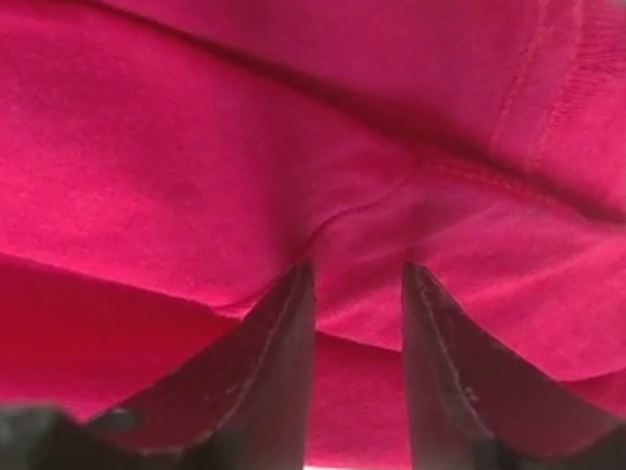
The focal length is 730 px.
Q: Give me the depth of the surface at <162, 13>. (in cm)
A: 10.8 centimetres.
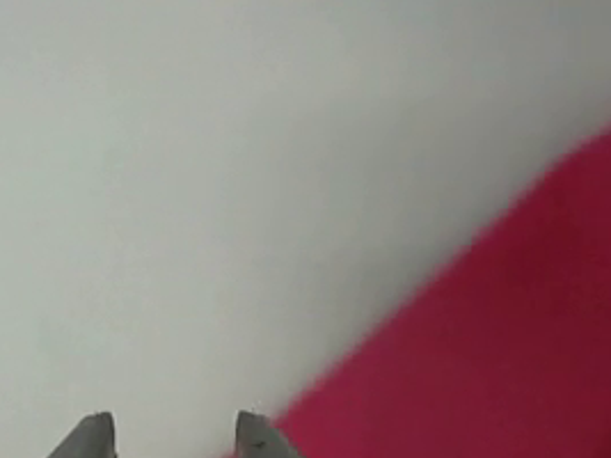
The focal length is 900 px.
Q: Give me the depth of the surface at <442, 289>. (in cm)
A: 20.9 centimetres.
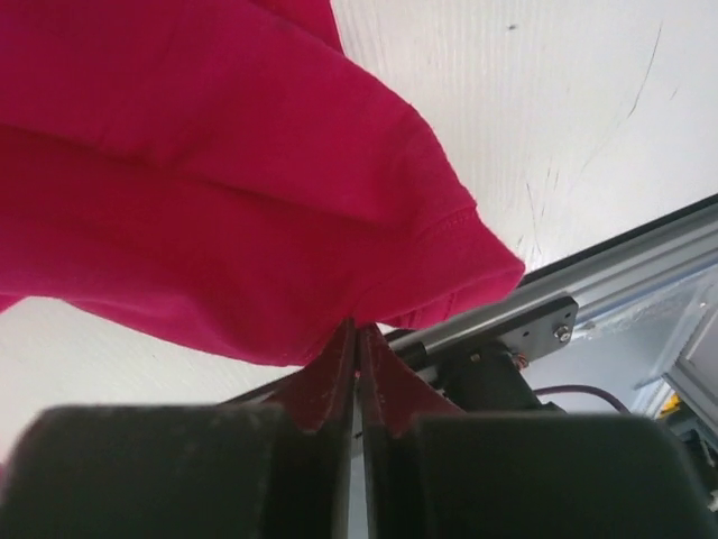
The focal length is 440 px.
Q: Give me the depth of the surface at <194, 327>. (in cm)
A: 17.7 centimetres.
